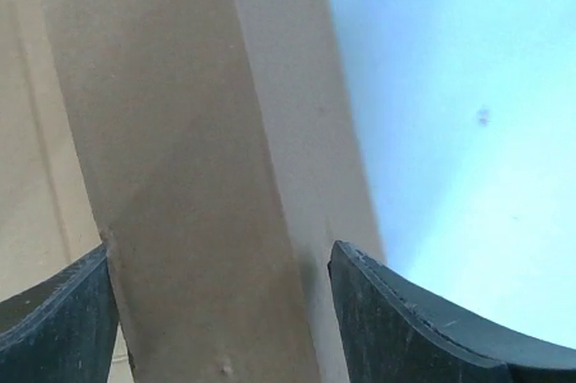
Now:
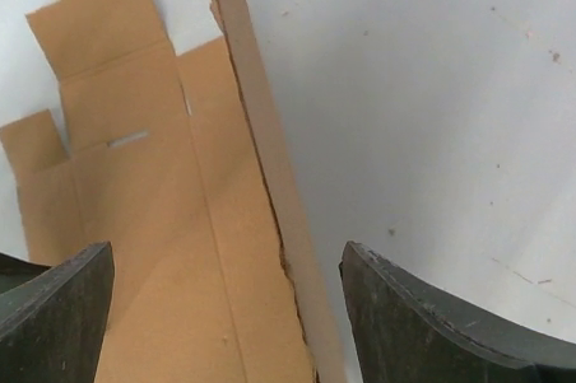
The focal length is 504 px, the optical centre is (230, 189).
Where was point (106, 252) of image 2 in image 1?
on the gripper
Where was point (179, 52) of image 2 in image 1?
out of view
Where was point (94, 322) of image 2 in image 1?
on the gripper
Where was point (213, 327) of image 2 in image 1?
hidden
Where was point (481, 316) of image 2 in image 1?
on the gripper
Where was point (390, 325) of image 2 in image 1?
on the gripper
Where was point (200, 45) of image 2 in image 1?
out of view
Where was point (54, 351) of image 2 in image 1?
on the gripper
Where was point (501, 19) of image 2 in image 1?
out of view
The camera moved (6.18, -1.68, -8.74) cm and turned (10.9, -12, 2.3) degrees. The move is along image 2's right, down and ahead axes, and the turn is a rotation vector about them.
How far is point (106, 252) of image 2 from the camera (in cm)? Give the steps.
Same point in image 1: it moves with the camera, so can't triangulate
Depth ~ 14.5 cm
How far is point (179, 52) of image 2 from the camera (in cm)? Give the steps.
Same point in image 1: out of view, so can't triangulate
Depth ~ 34.6 cm
